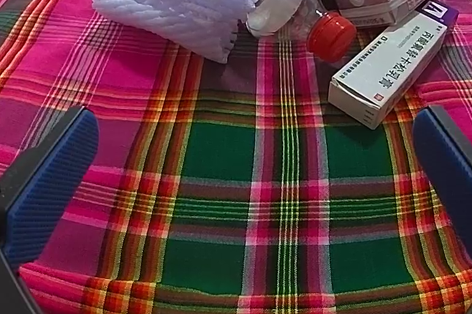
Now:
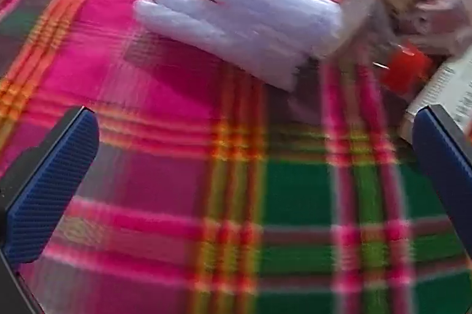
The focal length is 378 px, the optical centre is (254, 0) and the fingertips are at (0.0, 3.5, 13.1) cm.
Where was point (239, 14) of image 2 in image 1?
out of view
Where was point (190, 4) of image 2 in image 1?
out of view
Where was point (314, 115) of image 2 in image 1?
[246, 84]
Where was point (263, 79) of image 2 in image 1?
[201, 54]
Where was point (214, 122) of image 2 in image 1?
[152, 91]
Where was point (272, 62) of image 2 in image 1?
[205, 37]
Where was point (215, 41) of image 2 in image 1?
[156, 22]
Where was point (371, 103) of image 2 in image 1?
[304, 73]
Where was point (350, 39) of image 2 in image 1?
[287, 16]
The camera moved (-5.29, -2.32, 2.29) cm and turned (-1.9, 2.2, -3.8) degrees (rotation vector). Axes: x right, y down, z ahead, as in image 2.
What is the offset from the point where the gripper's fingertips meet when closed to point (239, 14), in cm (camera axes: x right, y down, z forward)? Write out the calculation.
Match in image 1: out of view, so can't triangulate
Estimated depth ≈ 22.1 cm
Right of the camera = (x − centre x) × depth / focal length = (239 − 254) × 22.1 / 378 = -0.9 cm
Down from the camera = (y − centre y) × depth / focal length = (14 − 0) × 22.1 / 378 = 0.8 cm
Offset = (right, down, depth) − fingertips = (-0.9, 0.8, 22.1) − (0.0, 3.5, 13.1) = (-0.9, -2.7, 9.0) cm
Between the fingers? no
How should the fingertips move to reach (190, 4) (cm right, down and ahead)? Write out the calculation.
Match in image 1: out of view, so can't triangulate
Estimated depth ≈ 23.6 cm
Right of the camera = (x − centre x) × depth / focal length = (190 − 254) × 23.6 / 378 = -4.0 cm
Down from the camera = (y − centre y) × depth / focal length = (4 − 0) × 23.6 / 378 = 0.2 cm
Offset = (right, down, depth) − fingertips = (-4.0, 0.2, 23.6) − (0.0, 3.5, 13.1) = (-4.0, -3.3, 10.5) cm
Between the fingers? no
